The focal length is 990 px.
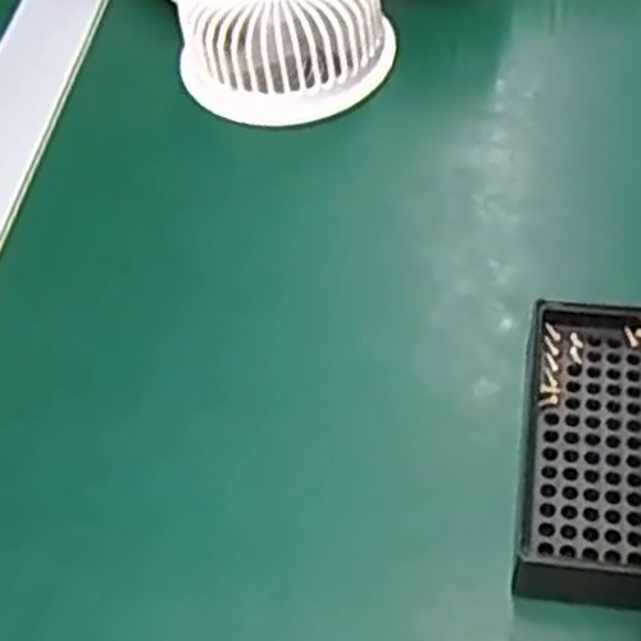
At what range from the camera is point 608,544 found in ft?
0.881

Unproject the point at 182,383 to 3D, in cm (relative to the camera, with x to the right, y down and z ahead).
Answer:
(-6.4, 3.0, 46.9)

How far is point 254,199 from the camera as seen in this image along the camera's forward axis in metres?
0.460

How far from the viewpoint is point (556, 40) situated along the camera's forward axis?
0.426 m

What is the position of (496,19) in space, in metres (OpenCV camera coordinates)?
(0.080, -0.136, 0.443)

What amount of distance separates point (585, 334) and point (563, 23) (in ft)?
0.606

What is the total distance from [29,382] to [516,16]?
0.900 ft

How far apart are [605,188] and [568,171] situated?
1.6cm

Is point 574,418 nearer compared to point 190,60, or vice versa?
point 574,418

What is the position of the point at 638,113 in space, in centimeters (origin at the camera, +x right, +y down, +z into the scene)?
(12.9, -8.4, 39.3)

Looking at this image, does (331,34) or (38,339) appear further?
(38,339)

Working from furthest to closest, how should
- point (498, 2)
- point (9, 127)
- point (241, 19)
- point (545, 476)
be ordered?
point (9, 127) > point (498, 2) > point (241, 19) > point (545, 476)

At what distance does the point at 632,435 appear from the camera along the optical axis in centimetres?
28.8

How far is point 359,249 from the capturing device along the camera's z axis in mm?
465

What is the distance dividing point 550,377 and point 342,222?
0.182 meters

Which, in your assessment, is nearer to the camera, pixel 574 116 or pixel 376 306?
pixel 574 116

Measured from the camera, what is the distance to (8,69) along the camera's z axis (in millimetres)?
498

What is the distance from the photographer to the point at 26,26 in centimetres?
49.5

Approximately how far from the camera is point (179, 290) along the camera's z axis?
0.467 m

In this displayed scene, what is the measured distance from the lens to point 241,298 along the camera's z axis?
47.0 cm

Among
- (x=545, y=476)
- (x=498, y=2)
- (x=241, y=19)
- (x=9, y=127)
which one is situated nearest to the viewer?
(x=545, y=476)
